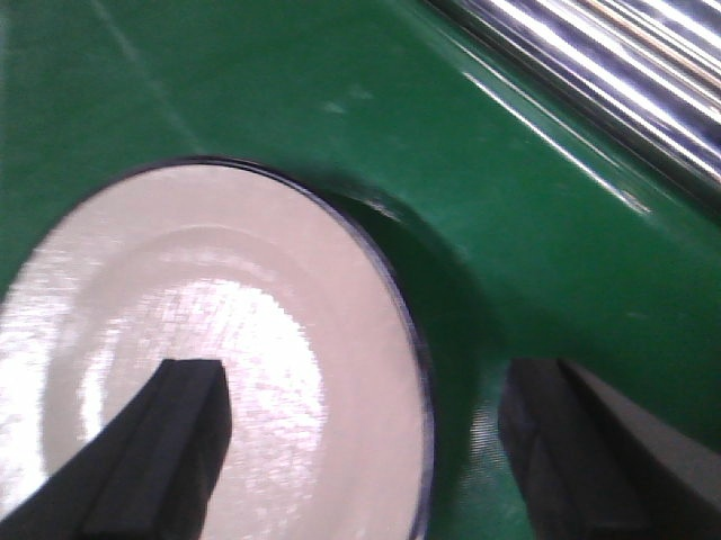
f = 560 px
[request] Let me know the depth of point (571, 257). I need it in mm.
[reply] Around 235 mm.
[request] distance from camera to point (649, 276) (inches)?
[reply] 8.9 in.
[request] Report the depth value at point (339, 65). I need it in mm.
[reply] 274 mm, roughly.
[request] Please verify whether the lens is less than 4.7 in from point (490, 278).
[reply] No.
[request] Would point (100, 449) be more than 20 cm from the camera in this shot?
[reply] No.
